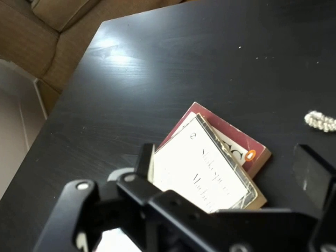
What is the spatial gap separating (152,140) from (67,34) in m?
1.001

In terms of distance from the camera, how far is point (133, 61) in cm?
44.0

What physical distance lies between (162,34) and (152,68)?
0.227 feet

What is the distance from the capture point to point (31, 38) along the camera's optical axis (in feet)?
3.512

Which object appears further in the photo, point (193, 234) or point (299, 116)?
point (299, 116)

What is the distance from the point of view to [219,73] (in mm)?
310

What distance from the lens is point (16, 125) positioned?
128.6 cm

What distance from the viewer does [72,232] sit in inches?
3.30

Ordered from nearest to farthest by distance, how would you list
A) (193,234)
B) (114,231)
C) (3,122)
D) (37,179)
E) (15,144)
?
(193,234) < (114,231) < (37,179) < (15,144) < (3,122)

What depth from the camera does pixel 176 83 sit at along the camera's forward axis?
0.349 m

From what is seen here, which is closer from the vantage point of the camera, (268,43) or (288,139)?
(288,139)

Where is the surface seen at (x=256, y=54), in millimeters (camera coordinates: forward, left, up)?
(289, -100, 81)

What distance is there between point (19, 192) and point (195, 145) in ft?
1.279

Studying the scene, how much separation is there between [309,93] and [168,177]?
15.1cm

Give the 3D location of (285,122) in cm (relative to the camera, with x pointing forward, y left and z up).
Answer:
(23.4, -10.8, 0.3)

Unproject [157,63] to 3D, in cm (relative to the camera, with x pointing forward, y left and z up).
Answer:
(39.5, 1.6, 9.6)

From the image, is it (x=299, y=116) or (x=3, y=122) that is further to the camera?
(x=3, y=122)

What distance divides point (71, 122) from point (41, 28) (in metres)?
0.811

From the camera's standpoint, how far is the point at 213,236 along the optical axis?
0.073 metres

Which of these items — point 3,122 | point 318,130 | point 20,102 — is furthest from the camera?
point 20,102

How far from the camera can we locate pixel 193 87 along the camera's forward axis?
1.072 ft

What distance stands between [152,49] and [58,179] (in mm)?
260

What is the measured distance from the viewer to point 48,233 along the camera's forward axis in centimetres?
8.4
